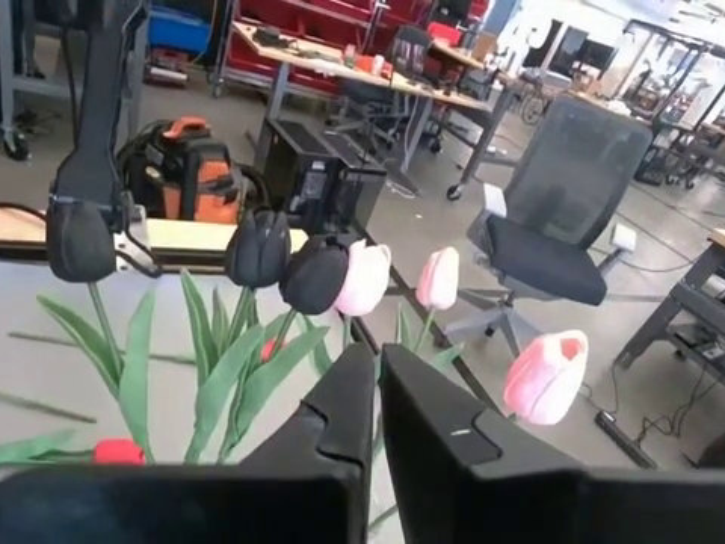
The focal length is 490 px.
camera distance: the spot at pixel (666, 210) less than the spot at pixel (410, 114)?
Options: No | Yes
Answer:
No
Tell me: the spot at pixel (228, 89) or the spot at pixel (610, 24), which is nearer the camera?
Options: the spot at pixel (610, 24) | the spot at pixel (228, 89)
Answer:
the spot at pixel (228, 89)
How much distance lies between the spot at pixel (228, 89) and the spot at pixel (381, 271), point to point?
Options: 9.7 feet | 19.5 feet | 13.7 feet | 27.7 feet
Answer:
13.7 feet
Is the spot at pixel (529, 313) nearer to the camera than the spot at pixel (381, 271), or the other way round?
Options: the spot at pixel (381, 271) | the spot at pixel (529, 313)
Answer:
the spot at pixel (381, 271)
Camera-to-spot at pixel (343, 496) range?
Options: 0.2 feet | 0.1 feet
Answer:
0.1 feet
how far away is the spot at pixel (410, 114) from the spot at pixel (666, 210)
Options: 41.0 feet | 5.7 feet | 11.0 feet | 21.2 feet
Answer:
11.0 feet
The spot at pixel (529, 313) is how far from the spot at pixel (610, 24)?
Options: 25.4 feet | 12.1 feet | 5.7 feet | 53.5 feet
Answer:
12.1 feet
